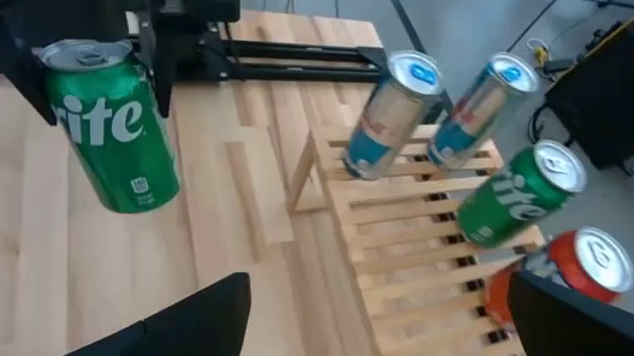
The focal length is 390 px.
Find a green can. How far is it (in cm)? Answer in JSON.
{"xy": [98, 83], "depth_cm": 24.5}
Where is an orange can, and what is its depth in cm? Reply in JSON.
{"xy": [584, 260], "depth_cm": 30.3}
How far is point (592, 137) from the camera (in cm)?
227.8
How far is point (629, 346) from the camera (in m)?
0.067
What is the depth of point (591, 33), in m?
3.191
